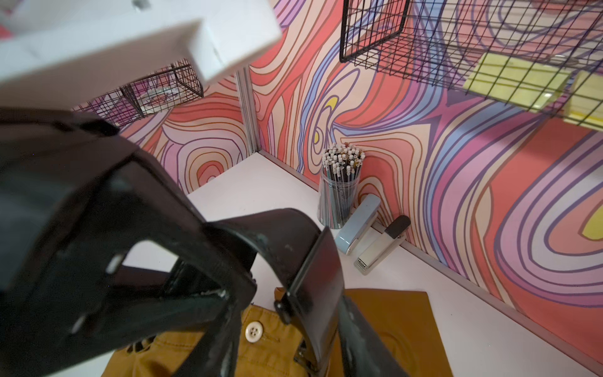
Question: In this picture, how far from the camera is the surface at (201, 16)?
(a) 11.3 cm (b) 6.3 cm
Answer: (b) 6.3 cm

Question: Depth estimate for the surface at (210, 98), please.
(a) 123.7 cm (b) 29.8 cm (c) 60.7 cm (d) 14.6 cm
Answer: (c) 60.7 cm

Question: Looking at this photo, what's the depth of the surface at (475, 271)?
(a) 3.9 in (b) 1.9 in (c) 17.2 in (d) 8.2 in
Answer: (c) 17.2 in

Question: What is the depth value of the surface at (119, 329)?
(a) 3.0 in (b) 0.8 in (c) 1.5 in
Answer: (a) 3.0 in

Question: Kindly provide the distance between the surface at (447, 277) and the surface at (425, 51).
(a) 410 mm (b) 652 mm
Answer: (a) 410 mm

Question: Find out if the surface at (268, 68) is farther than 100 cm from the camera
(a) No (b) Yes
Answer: (a) No

